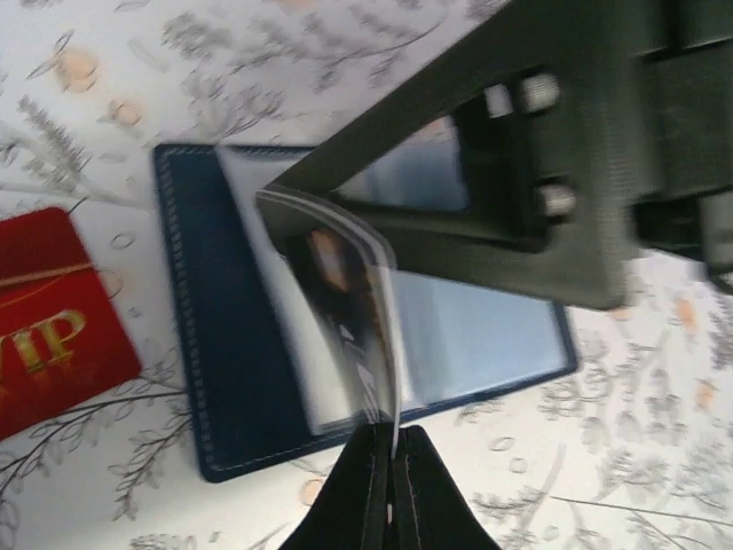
1. Check if the spot at pixel column 682, row 89 is closer to camera than the spot at pixel column 57, row 207.
yes
2. How far is the spot at pixel column 221, row 458 from me, looking through this camera in mm?
From where the picture was taken, the spot at pixel column 221, row 458 is about 148 mm away.
3. What is the depth value of the spot at pixel column 418, row 362 in mm?
The spot at pixel column 418, row 362 has a depth from the camera of 177 mm.
4. Given 100 mm, is the spot at pixel column 698, row 324 nearer the camera than that?
no
